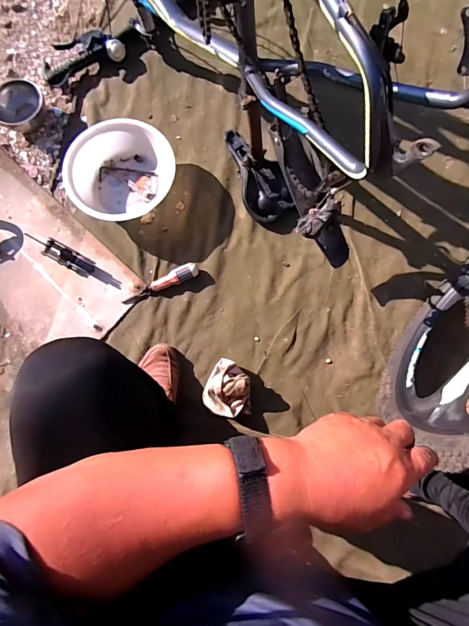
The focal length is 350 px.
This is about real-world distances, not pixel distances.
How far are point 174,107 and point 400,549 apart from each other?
1219mm

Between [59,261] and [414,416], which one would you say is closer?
[414,416]

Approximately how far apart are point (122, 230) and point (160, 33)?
495 mm

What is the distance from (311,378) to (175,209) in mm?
522

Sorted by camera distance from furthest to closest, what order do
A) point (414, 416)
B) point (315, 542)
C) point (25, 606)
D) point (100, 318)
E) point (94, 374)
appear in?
point (100, 318)
point (315, 542)
point (414, 416)
point (94, 374)
point (25, 606)

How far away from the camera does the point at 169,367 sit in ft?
2.51

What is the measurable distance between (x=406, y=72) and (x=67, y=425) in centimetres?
118.5

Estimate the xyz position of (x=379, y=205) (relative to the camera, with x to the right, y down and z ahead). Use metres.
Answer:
(0.359, -0.265, 0.857)

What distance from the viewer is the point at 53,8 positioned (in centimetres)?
90.9

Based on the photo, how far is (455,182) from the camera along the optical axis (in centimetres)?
86.8

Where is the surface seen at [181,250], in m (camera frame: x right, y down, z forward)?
(-0.129, -0.152, 0.835)

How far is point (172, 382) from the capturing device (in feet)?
2.47

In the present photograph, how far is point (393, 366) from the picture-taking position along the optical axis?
0.74m

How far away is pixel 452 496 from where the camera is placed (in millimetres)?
577

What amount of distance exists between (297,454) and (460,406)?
357 millimetres

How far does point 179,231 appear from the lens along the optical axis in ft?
2.77

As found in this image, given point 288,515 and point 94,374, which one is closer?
point 288,515

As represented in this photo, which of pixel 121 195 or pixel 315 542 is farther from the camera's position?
pixel 121 195

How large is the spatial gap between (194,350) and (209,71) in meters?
0.72

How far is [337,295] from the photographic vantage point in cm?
82.3

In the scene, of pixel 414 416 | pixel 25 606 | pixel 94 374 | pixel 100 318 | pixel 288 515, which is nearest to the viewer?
pixel 25 606

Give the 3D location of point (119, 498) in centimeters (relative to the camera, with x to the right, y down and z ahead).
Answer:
(-8.0, 12.9, 23.9)

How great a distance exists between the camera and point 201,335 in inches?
32.05
